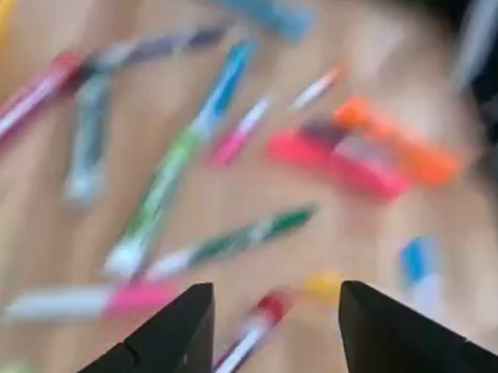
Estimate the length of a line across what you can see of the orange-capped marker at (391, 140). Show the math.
True size ≈ 12.5 cm
Opposite edges: (340, 109), (451, 177)
Apparent size = √((451 - 340)² + (177 - 109)²) = 130 px
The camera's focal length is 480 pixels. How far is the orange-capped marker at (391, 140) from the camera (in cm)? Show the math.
Depth = focal length · true size / apparent size = 480 · 12.5 / 130 = 46.2 cm
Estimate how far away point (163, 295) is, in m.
0.280
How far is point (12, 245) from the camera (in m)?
0.266
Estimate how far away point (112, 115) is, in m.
0.340
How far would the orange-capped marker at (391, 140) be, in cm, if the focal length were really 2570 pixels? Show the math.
Depth = focal length · true size / apparent size = 2570 · 12.5 / 130 = 247.1 cm
